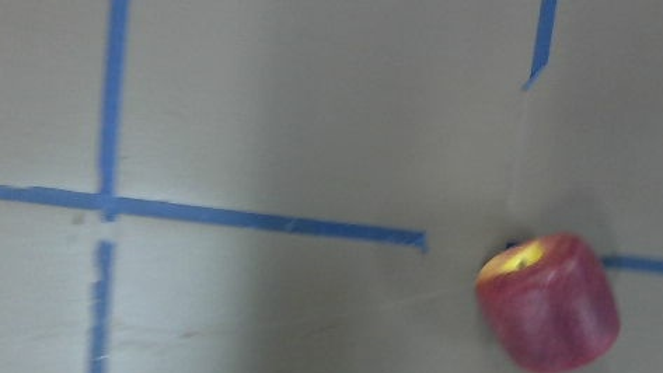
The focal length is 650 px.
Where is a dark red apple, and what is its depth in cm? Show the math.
Position in the image: (543, 290)
Opposite edges: (524, 242), (572, 368)
Apparent size = sqrt((572 - 524)**2 + (368 - 242)**2) = 135 px
True size ~ 7.5 cm
Distance from the camera = focal length * true size / apparent size = 650 * 7.5 / 135 = 36.1 cm
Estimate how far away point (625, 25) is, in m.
0.400
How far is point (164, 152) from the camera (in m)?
0.373
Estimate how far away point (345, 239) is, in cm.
39.2
